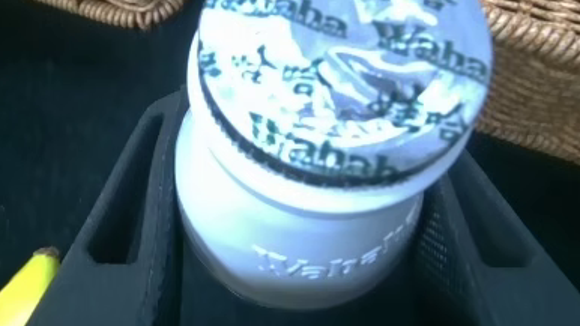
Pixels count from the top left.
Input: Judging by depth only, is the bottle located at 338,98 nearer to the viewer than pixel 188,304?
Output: yes
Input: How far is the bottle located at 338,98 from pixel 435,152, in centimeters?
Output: 1.4
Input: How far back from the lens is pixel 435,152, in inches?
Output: 2.4
